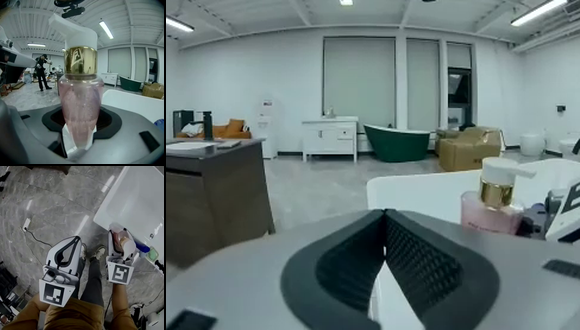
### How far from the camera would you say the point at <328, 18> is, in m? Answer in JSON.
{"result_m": 2.59}

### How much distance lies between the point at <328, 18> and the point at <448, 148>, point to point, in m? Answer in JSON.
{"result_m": 3.19}

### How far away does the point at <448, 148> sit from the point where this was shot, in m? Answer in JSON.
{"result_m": 2.47}

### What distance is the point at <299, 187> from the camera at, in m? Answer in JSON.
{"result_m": 2.10}

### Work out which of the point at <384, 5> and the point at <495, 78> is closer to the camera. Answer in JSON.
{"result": "point at <384, 5>"}

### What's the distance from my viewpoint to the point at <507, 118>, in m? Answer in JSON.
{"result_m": 3.42}

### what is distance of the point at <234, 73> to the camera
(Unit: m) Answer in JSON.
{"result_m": 2.89}

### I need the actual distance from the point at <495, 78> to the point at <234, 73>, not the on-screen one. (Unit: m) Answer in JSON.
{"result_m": 5.73}

